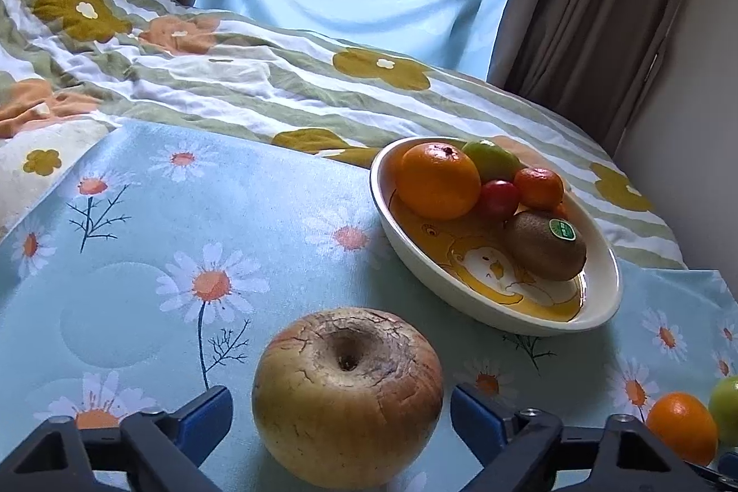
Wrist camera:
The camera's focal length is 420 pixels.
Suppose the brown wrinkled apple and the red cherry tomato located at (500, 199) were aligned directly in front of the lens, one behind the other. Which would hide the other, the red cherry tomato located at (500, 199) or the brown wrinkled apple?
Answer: The brown wrinkled apple.
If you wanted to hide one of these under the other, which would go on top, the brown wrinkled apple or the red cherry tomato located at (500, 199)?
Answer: The brown wrinkled apple.
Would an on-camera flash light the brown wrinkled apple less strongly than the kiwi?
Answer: No.
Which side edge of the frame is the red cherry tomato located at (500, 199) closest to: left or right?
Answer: Right.
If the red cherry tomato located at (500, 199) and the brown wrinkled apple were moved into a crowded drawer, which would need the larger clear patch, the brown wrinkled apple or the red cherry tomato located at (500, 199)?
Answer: The brown wrinkled apple.
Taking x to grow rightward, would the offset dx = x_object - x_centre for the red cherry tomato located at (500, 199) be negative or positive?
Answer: Positive.
